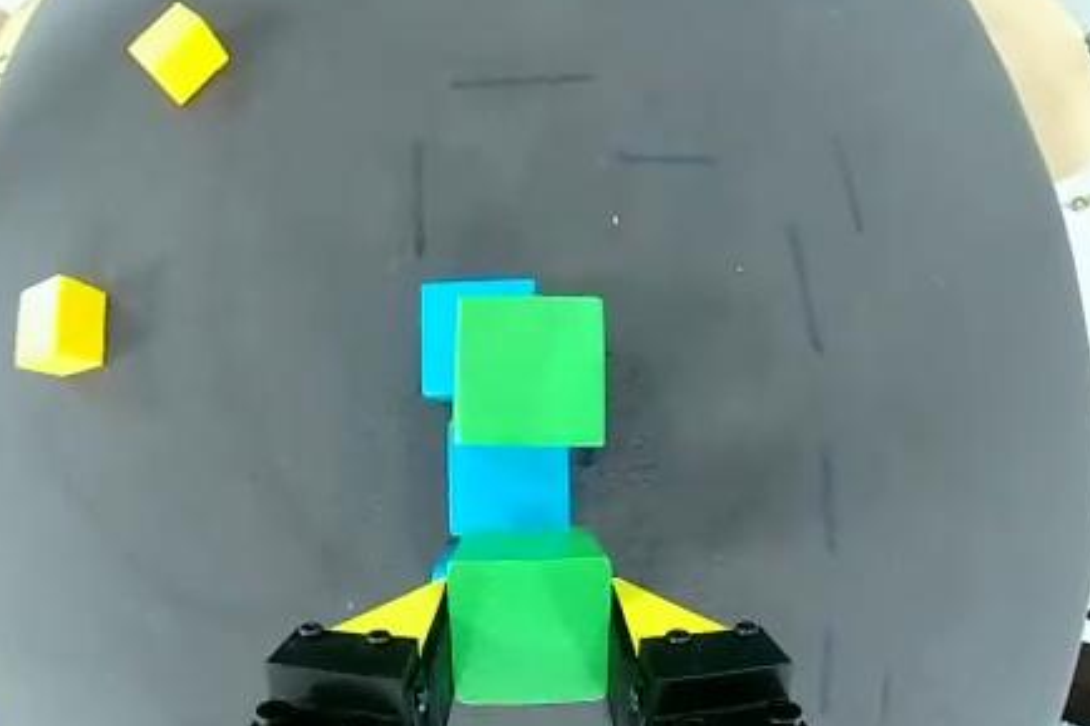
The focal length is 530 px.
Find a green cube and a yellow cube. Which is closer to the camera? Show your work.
Green cube: pixel (528, 350), depth ~ 10.3 cm
Yellow cube: pixel (177, 48), depth ~ 13.9 cm
Depths: 10.3 < 13.9
Answer: green cube
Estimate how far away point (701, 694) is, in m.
0.07
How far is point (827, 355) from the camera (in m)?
0.16
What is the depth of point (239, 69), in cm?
16.5
